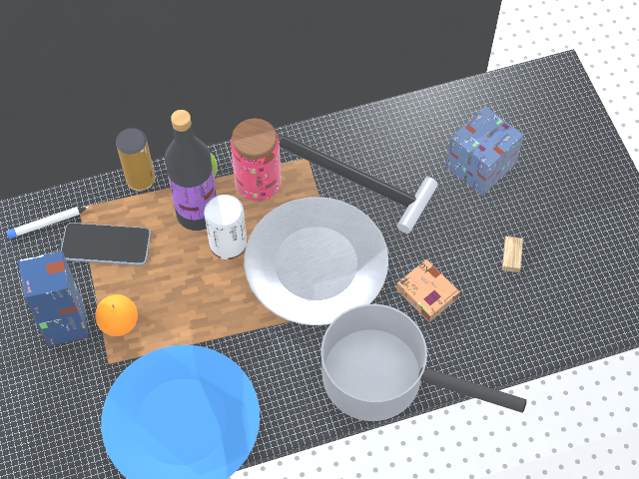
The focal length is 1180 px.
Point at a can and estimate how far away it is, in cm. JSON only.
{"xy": [135, 159], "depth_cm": 204.3}
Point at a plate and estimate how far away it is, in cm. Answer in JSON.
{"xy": [316, 259], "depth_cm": 207.1}
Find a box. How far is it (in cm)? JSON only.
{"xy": [483, 150], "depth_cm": 207.0}
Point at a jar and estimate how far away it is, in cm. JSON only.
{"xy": [256, 159], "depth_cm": 200.7}
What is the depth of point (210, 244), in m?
2.061
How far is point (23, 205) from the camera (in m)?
2.128
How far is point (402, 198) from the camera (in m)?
2.110
